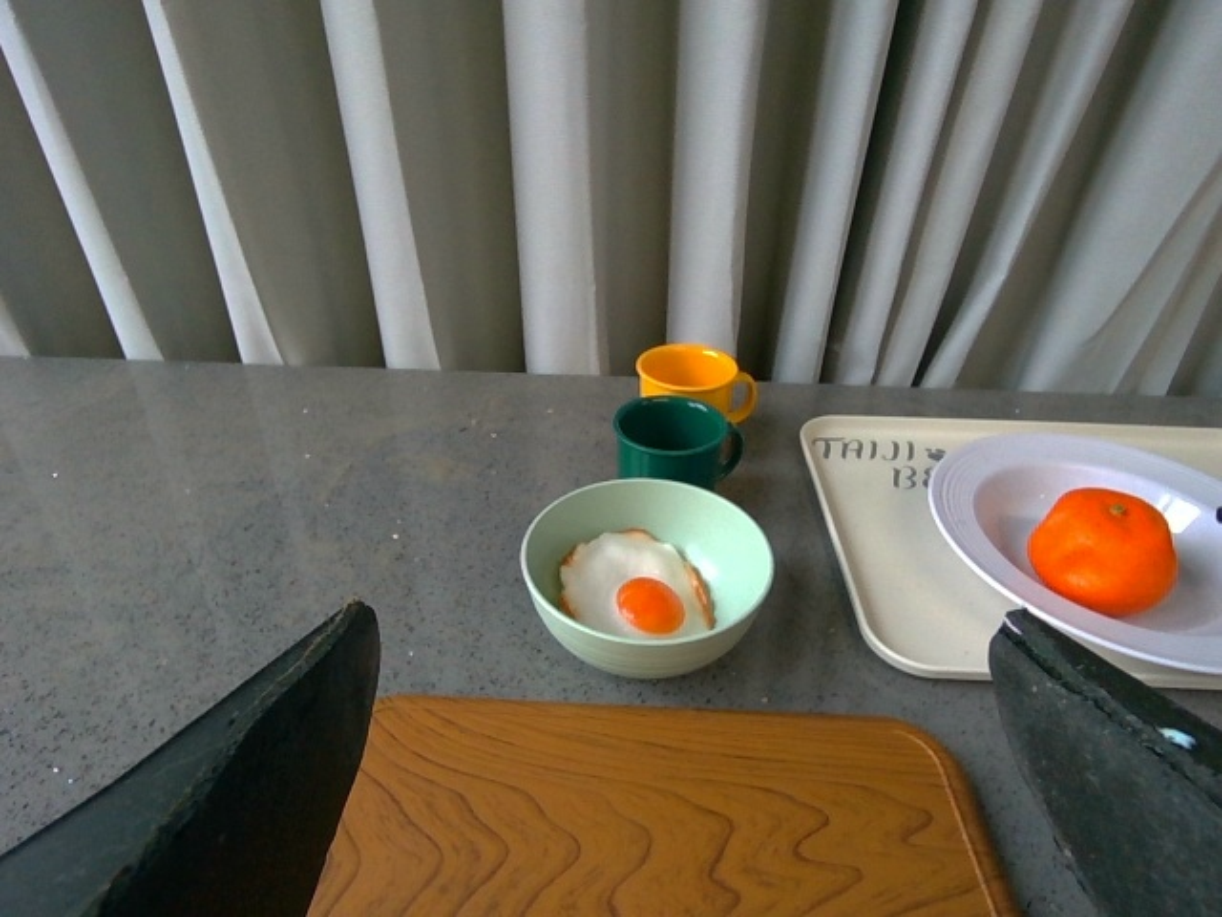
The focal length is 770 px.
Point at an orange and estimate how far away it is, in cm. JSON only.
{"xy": [1100, 549], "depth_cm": 40.7}
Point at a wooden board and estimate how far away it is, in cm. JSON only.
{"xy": [489, 807], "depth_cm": 31.4}
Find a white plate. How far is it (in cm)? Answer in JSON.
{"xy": [995, 486], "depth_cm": 51.1}
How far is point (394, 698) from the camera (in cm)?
36.2
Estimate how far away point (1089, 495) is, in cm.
43.6
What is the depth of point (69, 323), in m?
0.72
